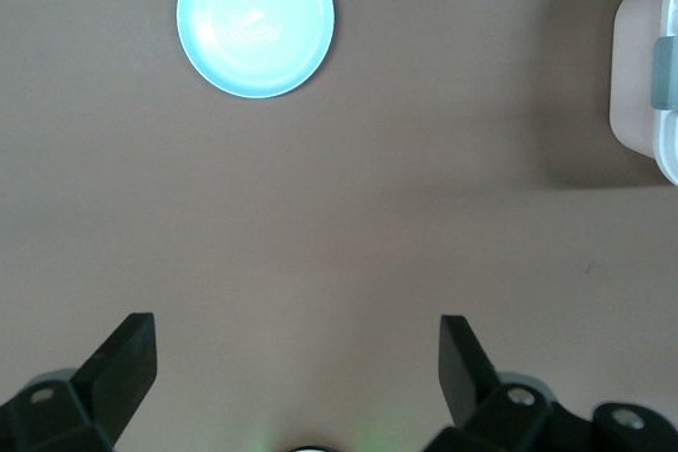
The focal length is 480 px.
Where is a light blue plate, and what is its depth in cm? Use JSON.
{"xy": [255, 8], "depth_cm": 57.4}
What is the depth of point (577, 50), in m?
0.572
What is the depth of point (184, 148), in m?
0.616
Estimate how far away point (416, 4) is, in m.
0.570
